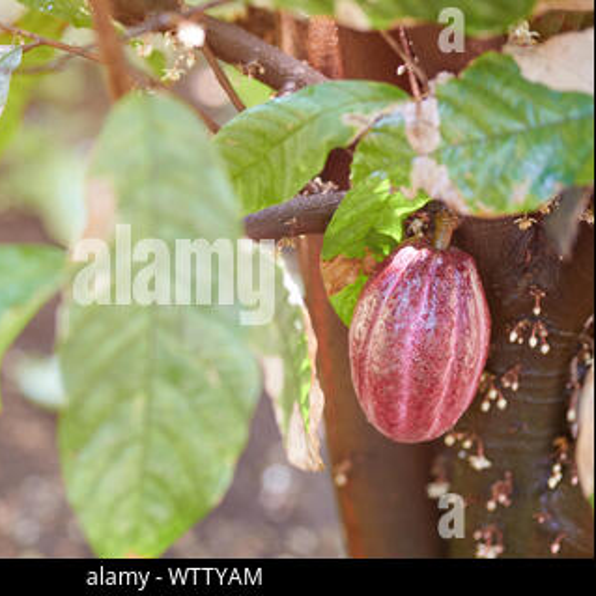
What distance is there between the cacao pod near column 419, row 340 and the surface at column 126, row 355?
35.7 cm
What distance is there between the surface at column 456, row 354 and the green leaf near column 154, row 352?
36.3 cm
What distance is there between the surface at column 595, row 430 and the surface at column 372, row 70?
52.6 cm
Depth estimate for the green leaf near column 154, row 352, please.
74.2 cm
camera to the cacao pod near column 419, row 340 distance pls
102.6 cm
